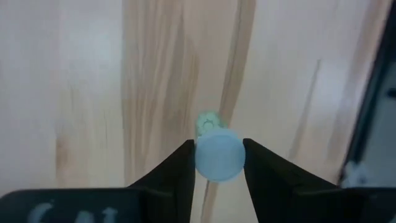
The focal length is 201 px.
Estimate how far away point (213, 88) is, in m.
0.174
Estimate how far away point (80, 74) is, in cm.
15.8
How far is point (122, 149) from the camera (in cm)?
17.4
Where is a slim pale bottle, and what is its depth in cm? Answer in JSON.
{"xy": [218, 154], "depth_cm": 11.0}
